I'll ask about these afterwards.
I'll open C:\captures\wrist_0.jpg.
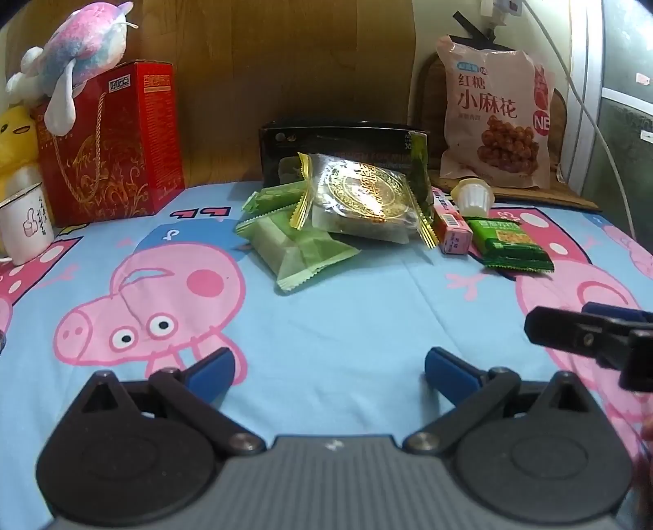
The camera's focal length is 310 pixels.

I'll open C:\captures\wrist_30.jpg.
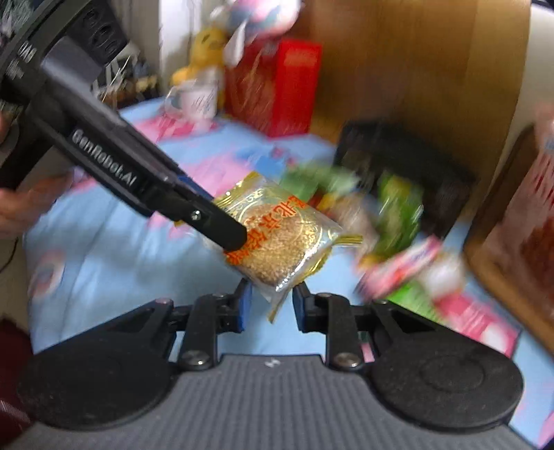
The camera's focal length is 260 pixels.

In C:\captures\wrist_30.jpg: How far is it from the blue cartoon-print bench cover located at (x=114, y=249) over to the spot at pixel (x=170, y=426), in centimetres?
About 25.7 centimeters.
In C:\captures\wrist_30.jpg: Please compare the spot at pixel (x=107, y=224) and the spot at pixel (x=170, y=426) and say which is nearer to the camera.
Going with the spot at pixel (x=170, y=426).
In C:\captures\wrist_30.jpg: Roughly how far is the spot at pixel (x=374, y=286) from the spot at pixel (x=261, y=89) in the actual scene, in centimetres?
Straight line: 38.2 centimeters.
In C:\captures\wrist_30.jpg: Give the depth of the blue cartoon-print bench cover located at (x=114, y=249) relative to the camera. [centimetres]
24.0 centimeters or so.
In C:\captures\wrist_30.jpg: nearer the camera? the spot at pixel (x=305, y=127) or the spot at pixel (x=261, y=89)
It looks like the spot at pixel (x=261, y=89) is nearer.
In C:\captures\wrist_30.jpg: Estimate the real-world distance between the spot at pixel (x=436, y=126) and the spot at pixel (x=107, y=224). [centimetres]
It comes to 48.8 centimeters.
